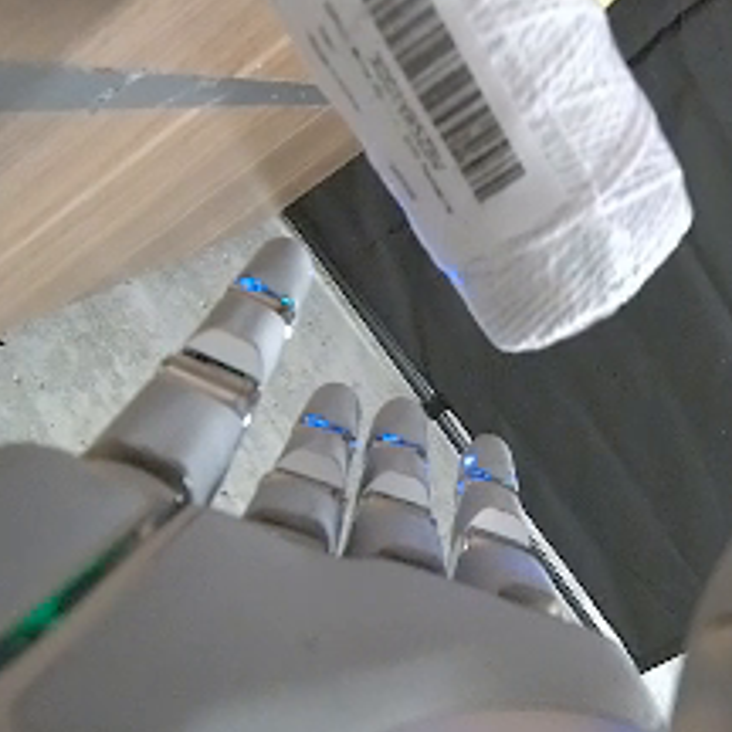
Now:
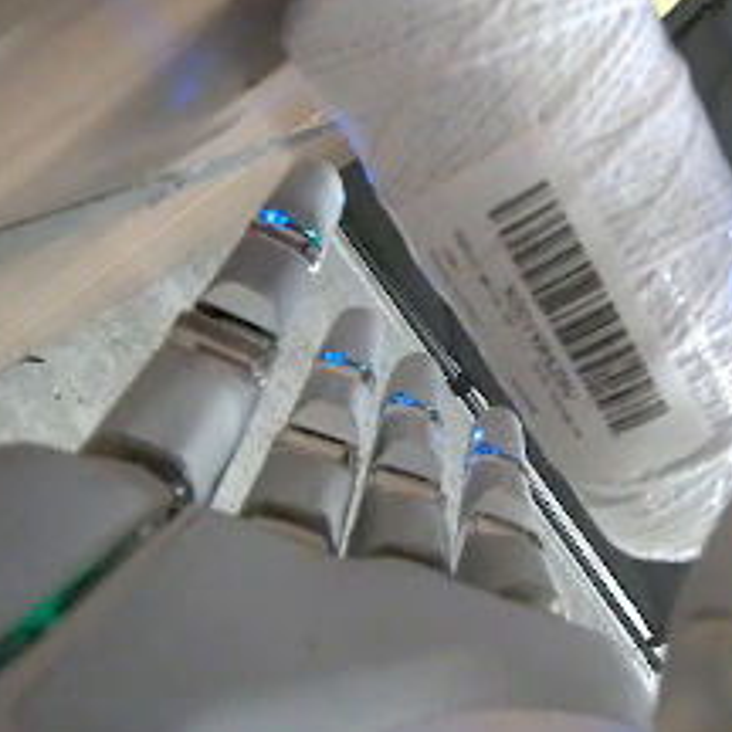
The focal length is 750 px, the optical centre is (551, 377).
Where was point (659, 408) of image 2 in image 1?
[516, 170]
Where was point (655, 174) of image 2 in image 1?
out of view
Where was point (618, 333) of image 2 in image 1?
[474, 95]
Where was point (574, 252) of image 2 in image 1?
[427, 14]
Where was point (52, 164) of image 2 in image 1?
out of view
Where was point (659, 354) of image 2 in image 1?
[512, 116]
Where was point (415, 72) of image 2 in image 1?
out of view
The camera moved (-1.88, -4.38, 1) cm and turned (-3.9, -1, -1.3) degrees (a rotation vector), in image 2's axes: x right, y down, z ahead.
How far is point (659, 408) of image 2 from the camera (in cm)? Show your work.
Same point in image 1: (516, 170)
Lens distortion: small, but non-square pixels can throw off triangulation
Depth ≈ 11.1 cm
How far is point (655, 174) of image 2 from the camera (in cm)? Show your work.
Same point in image 1: out of view, so can't triangulate
Depth ≈ 10.3 cm
